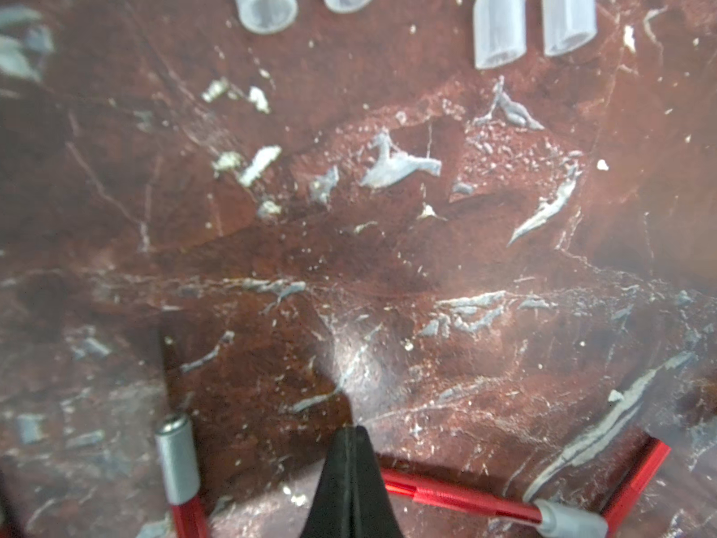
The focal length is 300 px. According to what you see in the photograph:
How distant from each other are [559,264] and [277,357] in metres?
0.11

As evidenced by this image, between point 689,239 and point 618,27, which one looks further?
point 689,239

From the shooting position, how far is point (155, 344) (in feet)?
0.25

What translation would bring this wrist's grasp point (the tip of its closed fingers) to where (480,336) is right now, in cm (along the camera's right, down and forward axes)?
(4.8, -2.7, 1.6)

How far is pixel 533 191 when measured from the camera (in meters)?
0.11

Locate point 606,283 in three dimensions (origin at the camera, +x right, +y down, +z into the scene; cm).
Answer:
(10.3, 0.5, 12.9)

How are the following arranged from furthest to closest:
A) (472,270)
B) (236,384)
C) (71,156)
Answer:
(472,270)
(236,384)
(71,156)

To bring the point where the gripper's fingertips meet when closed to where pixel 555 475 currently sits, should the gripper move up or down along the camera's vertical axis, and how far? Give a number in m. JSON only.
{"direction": "down", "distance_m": 0.039}

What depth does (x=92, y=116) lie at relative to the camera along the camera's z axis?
0.208ft

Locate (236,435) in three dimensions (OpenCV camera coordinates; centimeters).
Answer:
(-3.6, 4.6, 8.7)

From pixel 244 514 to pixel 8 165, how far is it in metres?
0.10

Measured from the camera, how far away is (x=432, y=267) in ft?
0.33

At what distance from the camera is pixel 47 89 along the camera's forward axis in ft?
0.20

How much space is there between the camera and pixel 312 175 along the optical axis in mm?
81

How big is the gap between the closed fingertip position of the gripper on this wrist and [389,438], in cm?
1.9

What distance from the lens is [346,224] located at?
8.7cm

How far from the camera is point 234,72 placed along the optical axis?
71 mm

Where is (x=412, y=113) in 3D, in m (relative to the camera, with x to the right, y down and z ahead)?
(0.015, -0.042, 0.088)

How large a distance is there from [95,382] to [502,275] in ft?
0.41

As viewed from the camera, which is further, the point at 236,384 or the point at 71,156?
the point at 236,384

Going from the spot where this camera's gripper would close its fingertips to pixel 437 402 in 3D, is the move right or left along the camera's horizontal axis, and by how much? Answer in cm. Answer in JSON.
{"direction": "right", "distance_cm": 3.2}

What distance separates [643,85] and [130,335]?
0.613ft

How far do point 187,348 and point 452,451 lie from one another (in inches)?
4.00

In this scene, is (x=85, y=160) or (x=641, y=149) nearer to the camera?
(x=85, y=160)

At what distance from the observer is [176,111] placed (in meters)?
0.07

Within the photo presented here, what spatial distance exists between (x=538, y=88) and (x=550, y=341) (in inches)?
3.49

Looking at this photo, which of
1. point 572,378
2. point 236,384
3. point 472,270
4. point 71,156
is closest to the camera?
point 71,156
